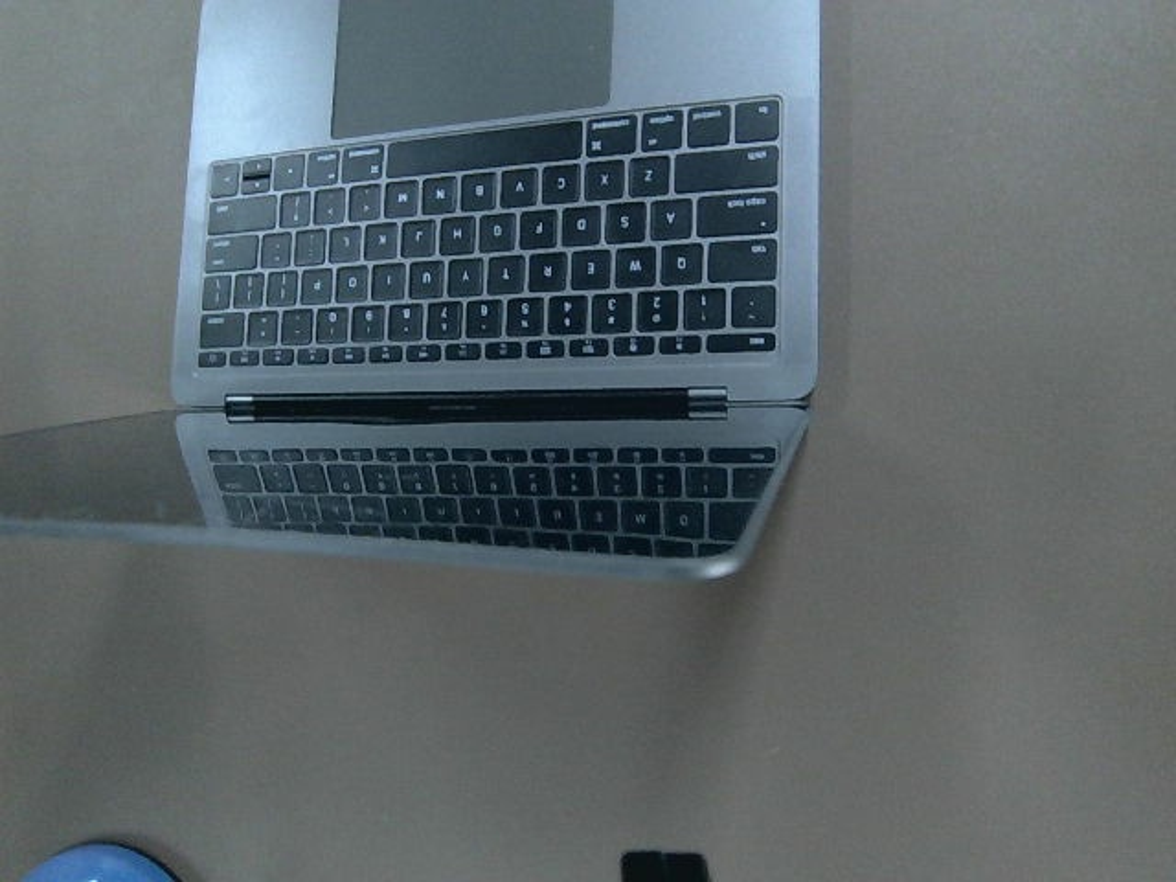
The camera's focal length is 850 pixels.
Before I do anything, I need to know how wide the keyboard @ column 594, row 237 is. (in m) Around 0.101 m, I'd say.
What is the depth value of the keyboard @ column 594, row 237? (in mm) Close to 350 mm.
